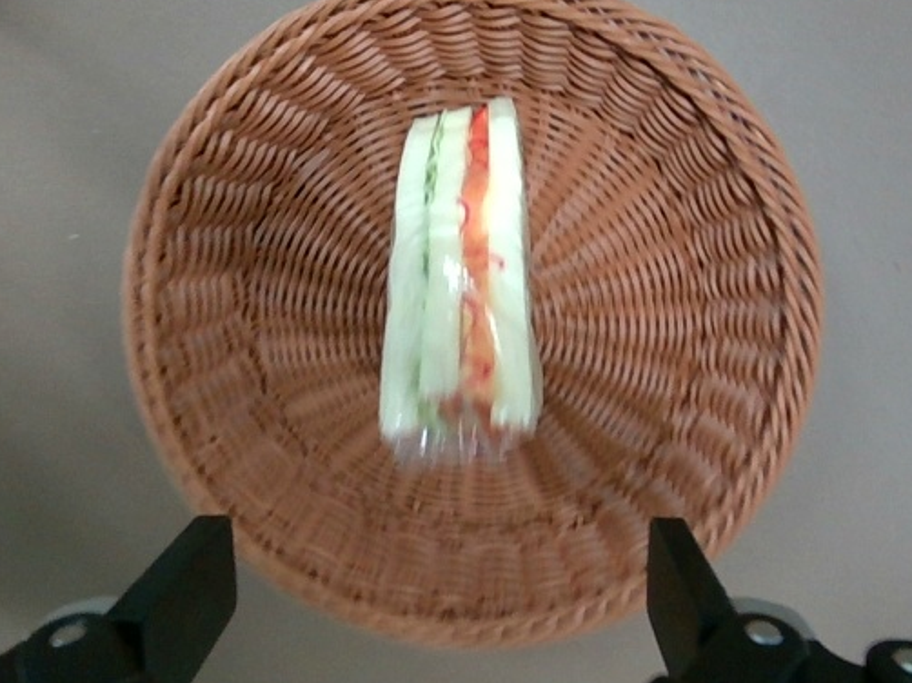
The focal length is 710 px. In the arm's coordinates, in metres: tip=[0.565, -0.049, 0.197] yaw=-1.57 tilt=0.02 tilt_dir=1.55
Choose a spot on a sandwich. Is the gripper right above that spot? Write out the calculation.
Sandwich: at (458, 293)
Where the gripper would land: (462, 435)
Error right in the image ~ -0.002 m
Error up in the image ~ 0.042 m
Image right, in the arm's axes = (cos(yaw), sin(yaw)) = (cos(-1.57), sin(-1.57)) = (0.001, -1.000)
Image up, in the arm's axes = (-sin(yaw), cos(yaw)) = (1.000, 0.001)
Move = error right * image right + error up * image up = -0.002 * (0.001, -1.000) + 0.042 * (1.000, 0.001) = (0.042, 0.002) m
New position = tip + move = (0.565, -0.049) + (0.042, 0.002) = (0.607, -0.047) m
Distance to move = sqrt(0.042**2 + 0.002**2) = 0.042 m
Lined up (within 0.02 m)? 0.042 >= 0.02, so no
